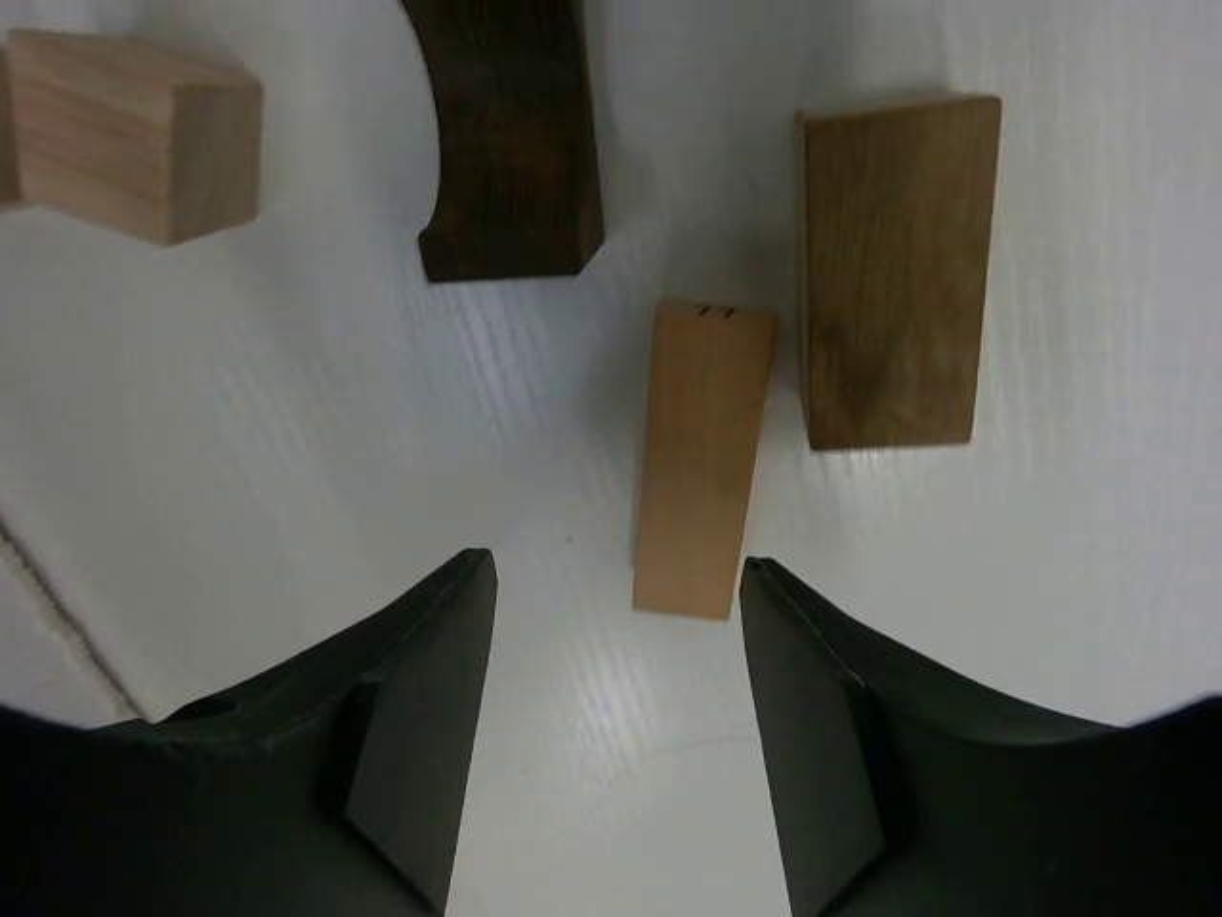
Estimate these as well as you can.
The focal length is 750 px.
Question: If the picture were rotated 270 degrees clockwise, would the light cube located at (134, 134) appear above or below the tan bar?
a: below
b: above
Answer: a

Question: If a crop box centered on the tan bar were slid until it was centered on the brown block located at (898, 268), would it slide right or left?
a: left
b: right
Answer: b

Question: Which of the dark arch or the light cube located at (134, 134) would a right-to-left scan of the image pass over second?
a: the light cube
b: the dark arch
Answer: a

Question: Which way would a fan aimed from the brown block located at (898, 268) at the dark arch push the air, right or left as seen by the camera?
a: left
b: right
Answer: a

